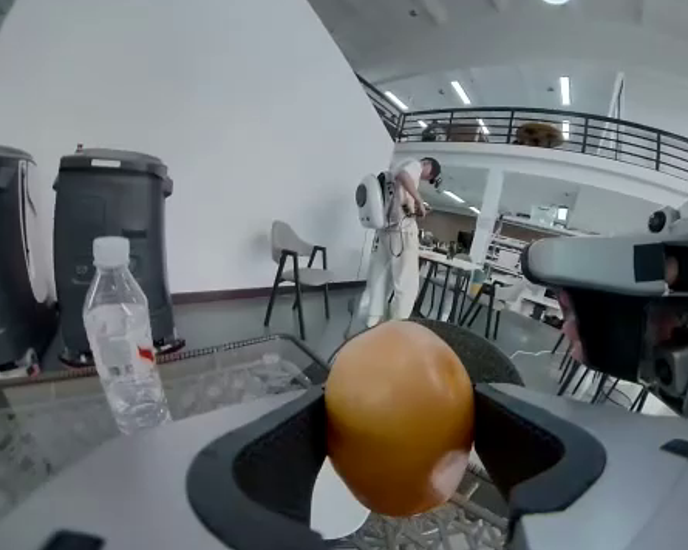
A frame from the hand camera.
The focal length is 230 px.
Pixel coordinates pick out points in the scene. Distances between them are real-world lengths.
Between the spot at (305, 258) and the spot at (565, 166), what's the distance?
3.86 m
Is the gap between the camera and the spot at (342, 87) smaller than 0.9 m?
nope
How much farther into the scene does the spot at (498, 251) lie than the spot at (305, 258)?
1.05 m
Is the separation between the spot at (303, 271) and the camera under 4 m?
yep
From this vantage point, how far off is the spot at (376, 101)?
4.17 m
